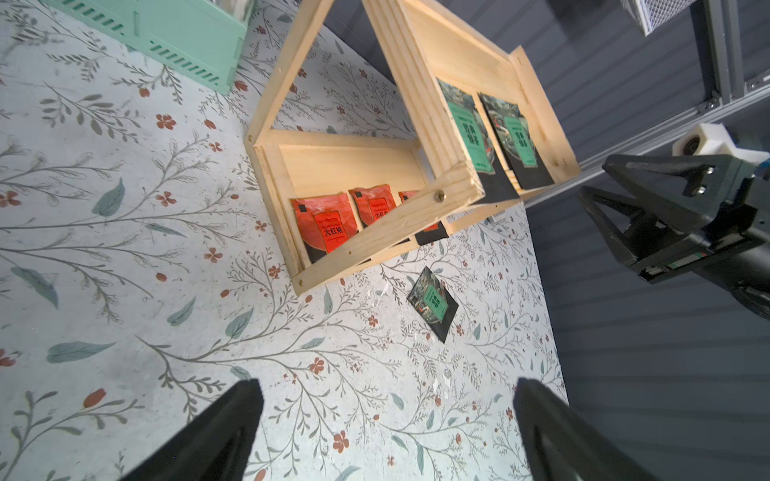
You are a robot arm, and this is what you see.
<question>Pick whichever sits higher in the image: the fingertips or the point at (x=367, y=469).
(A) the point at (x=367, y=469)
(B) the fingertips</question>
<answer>(B)</answer>
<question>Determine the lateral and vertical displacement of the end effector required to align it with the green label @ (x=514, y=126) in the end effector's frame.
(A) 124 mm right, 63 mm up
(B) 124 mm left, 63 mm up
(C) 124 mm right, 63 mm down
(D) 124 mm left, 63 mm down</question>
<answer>(A)</answer>
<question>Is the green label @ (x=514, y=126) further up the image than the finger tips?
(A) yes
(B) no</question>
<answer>(A)</answer>
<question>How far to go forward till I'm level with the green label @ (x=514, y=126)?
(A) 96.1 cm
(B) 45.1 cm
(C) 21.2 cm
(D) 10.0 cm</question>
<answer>(C)</answer>
